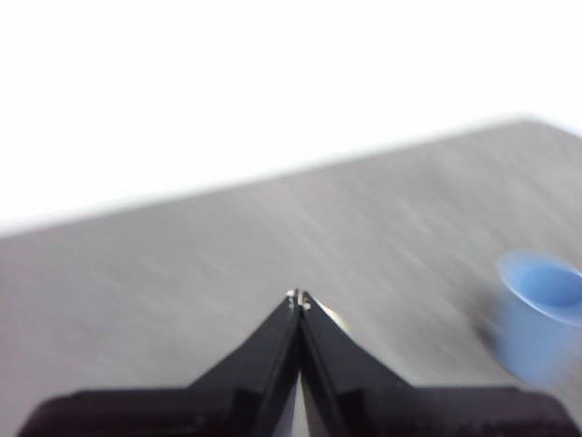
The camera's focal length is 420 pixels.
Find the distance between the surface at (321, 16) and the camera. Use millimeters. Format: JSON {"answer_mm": 713}
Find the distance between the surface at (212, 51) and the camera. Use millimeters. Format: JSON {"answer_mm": 669}
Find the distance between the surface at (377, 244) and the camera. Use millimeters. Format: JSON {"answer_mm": 641}
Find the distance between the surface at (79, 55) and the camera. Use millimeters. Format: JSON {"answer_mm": 599}
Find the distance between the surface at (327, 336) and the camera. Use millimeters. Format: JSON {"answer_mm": 99}
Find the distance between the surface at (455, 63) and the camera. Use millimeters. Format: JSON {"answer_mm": 876}
